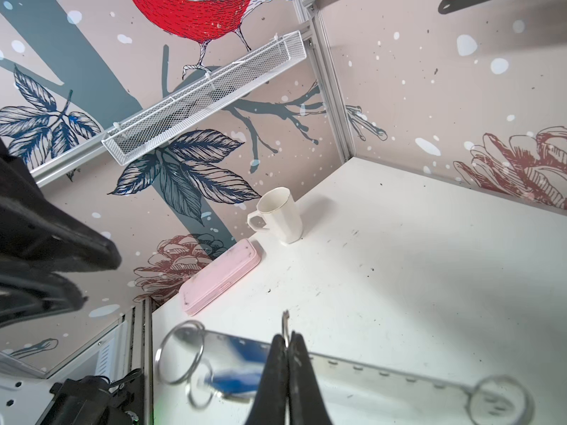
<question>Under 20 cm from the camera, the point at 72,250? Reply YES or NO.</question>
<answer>YES</answer>
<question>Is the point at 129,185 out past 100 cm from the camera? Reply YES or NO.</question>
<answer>NO</answer>
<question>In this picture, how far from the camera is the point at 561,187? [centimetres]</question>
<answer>38.2 cm</answer>
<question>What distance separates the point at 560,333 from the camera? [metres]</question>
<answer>0.275 m</answer>
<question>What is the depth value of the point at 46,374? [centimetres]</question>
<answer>61.7 cm</answer>
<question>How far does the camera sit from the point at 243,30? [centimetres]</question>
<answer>56.4 cm</answer>
